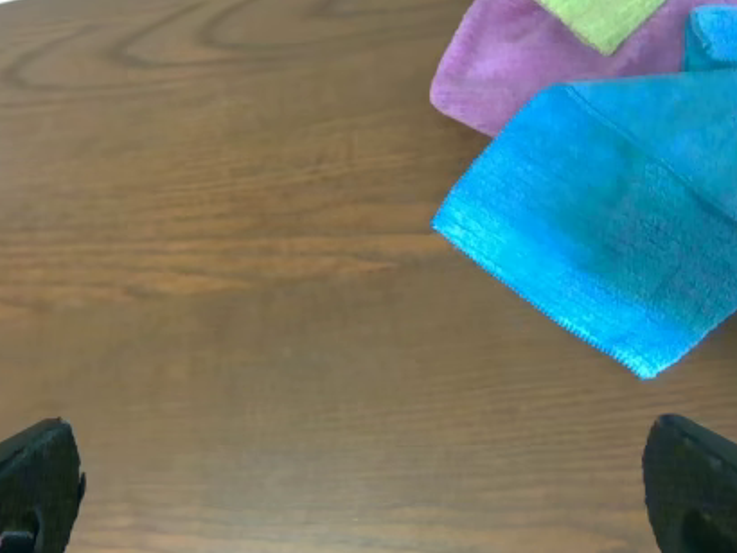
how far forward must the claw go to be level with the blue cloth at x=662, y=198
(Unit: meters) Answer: 0.266
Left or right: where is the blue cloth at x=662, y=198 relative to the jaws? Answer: right
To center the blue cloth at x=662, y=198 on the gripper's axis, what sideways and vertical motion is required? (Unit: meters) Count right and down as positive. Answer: [0.188, 0.048]
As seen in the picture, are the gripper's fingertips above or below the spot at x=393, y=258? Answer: below
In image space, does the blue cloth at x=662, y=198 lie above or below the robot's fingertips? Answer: above
